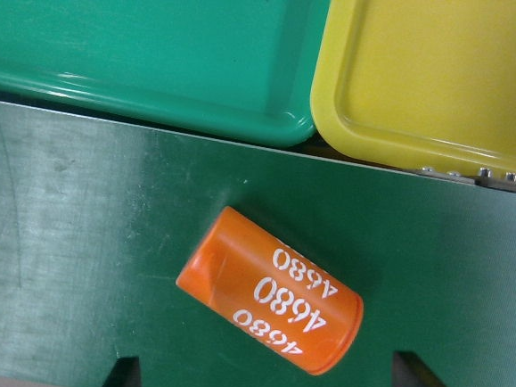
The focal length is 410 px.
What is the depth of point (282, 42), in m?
0.273
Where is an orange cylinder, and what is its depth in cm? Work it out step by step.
Location: (245, 274)
Edge pixels: (201, 244), (349, 345)
Apparent span = sqrt((349 - 201)^2 + (345 - 244)^2) = 179 px
True span: about 8.3 cm
Depth = focal length * true span / apparent span = 410 * 8.3 / 179 = 19.0 cm
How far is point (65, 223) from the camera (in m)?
0.219
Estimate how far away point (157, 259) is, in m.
0.221
